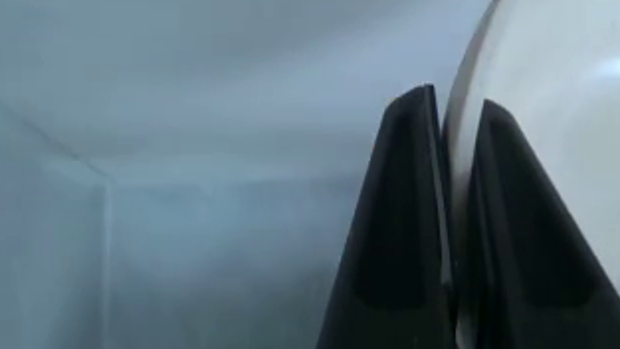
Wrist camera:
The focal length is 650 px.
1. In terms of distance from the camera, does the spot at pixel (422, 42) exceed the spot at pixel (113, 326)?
No.
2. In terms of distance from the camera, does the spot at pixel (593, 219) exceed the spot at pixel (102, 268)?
No.
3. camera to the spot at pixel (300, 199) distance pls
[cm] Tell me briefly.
About 95.8 centimeters from the camera.
